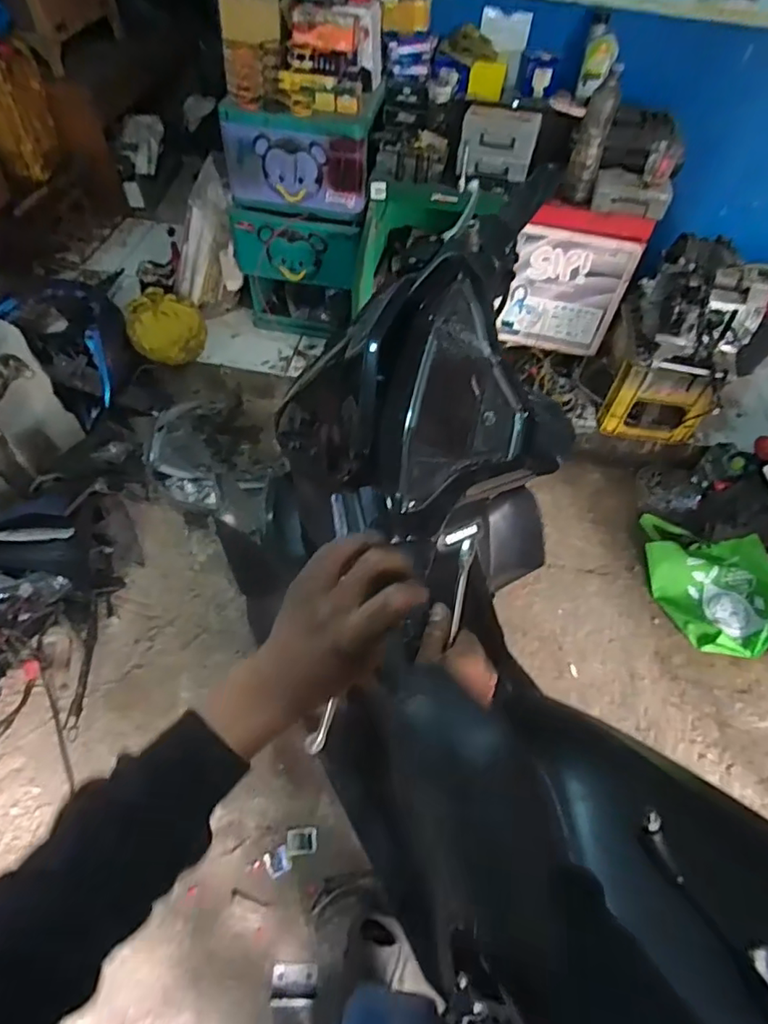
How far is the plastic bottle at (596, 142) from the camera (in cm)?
141.5
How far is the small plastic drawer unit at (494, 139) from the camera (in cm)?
146.9
